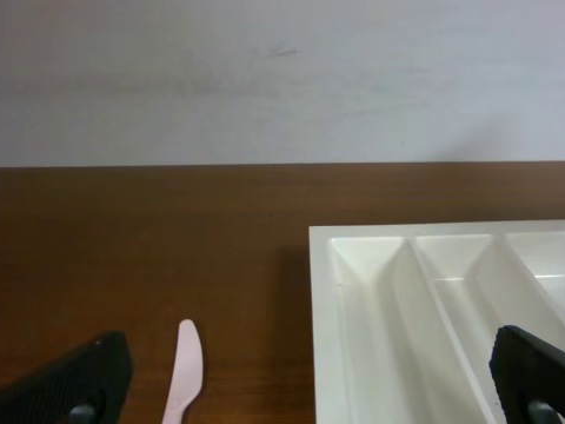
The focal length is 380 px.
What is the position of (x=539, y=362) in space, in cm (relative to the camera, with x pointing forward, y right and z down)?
(7.2, 5.2, 3.0)

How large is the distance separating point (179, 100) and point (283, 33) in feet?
0.60

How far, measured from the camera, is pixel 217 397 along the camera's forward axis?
274 mm

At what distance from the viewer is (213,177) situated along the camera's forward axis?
594 millimetres

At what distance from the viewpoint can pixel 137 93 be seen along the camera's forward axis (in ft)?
1.92

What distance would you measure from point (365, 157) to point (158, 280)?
0.37 metres

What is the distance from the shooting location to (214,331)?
0.33m

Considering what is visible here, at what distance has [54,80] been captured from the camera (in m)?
0.59

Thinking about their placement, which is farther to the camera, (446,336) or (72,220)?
(72,220)

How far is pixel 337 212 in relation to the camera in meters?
0.48

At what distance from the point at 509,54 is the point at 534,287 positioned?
1.282 ft

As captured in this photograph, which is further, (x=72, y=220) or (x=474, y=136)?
(x=474, y=136)

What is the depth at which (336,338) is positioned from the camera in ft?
0.81

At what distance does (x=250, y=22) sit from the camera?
0.53 meters

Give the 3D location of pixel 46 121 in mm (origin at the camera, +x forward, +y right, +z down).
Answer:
(620, -364, -139)

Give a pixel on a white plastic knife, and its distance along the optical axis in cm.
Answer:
(185, 371), 29.4 cm

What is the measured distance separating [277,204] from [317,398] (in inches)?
12.70

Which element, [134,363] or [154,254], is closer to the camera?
[134,363]
